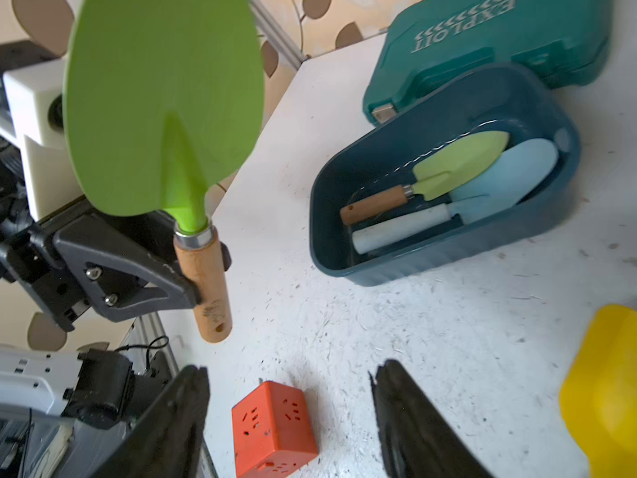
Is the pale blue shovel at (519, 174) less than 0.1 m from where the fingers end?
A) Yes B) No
B
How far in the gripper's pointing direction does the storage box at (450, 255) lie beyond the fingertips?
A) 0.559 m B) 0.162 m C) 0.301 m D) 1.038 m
B
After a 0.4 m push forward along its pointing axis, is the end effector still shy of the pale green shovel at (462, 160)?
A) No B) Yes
A
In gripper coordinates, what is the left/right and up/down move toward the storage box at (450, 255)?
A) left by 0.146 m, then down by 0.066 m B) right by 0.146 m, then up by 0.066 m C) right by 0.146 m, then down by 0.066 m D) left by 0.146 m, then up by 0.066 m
C
